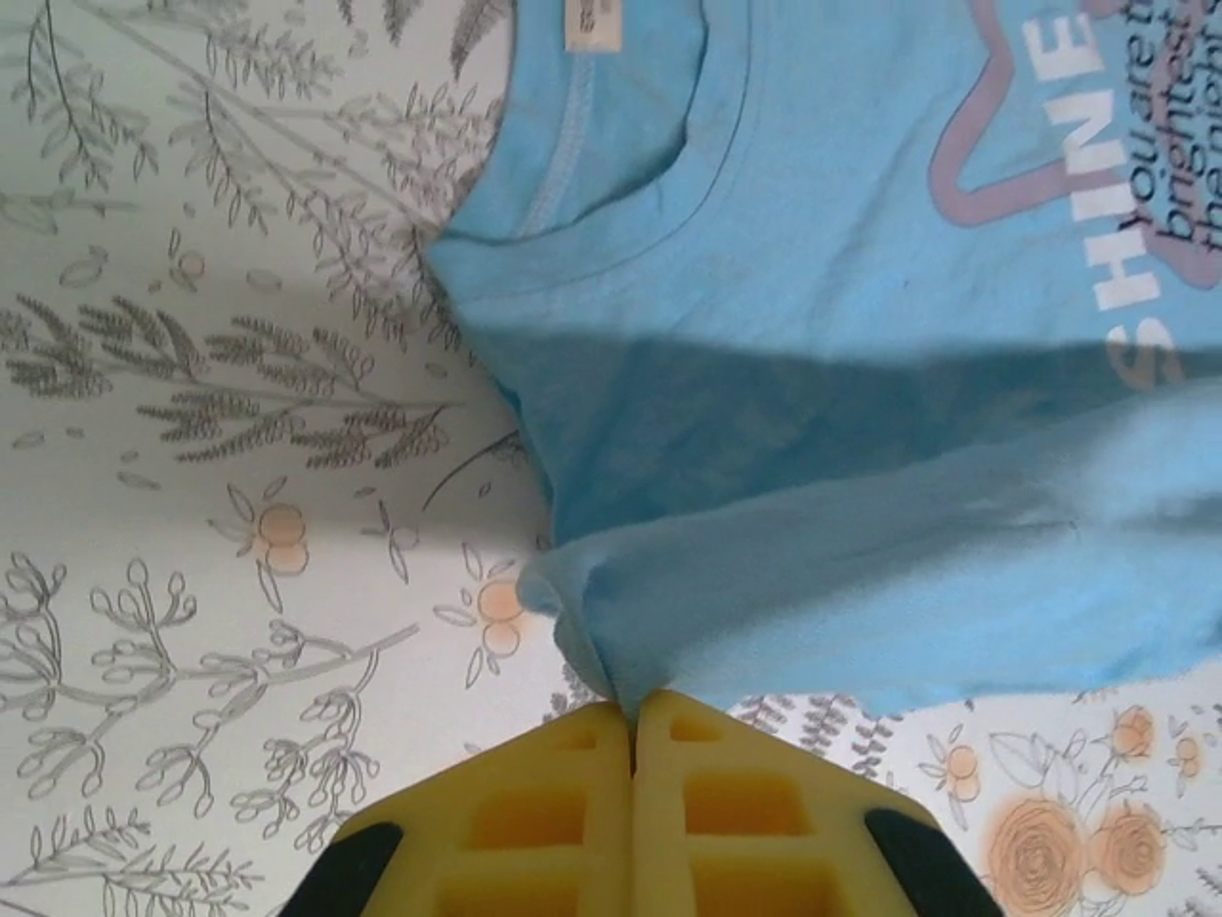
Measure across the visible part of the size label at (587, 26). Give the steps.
Physical size ≈ 1.7 cm
Opposite edges: (566, 26), (621, 26)
Apparent size = 621 − 566 = 55 px
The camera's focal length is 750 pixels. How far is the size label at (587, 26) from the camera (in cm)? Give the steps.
Depth = focal length × physical size / apparent size = 750 × 1.7 / 55 = 23.2 cm
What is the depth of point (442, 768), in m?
0.187
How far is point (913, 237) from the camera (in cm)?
24.7
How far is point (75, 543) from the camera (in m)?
0.169
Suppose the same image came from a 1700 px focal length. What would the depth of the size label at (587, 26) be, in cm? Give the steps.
Depth = focal length × physical size / apparent size = 1700 × 1.7 / 55 = 52.5 cm
